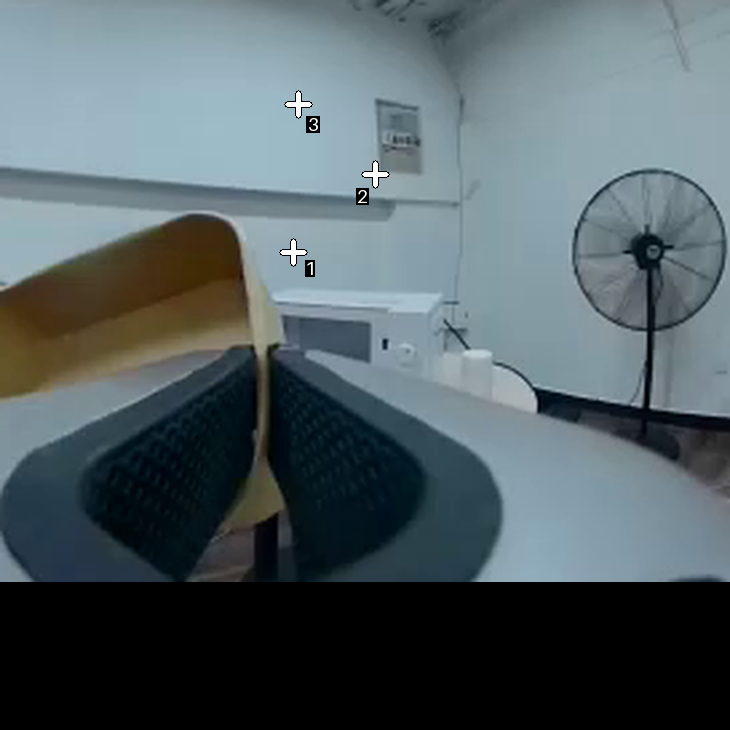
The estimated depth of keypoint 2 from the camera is 2.96 metres.
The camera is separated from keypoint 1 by 2.72 metres.
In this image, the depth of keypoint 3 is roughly 2.47 metres.
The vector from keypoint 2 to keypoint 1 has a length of 0.86 metres.
